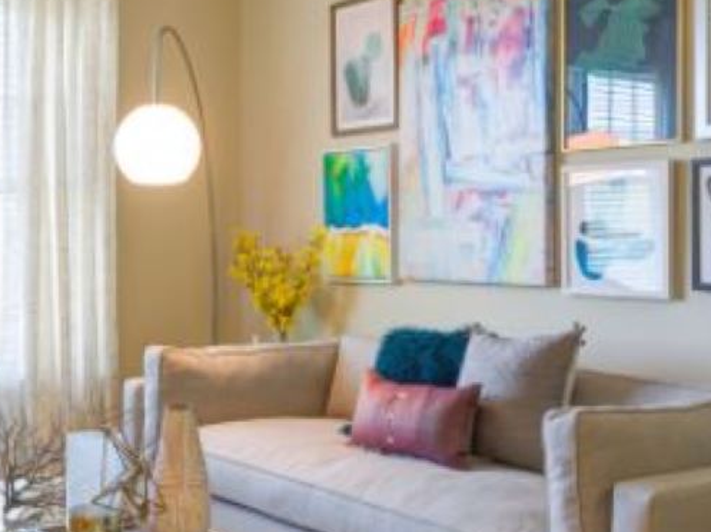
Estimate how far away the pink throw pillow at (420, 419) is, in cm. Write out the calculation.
Endpoints: (353, 411), (474, 427)
True size ≈ 36.0 cm
Size in the image = √((474 − 353)² + (427 − 411)²) = 122 px
Focal length ≈ 1220 px
Distance = focal length × true size ÷ size in the image = 1220 × 36.0 ÷ 122 = 360.0 cm
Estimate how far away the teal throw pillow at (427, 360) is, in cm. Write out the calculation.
Endpoints: (374, 356), (464, 357)
True size ≈ 28.7 cm
Size in the image = √((464 − 374)² + (357 − 356)²) = 90 px
Distance = focal length × true size ÷ size in the image = 1220 × 28.7 ÷ 90 = 389.0 cm
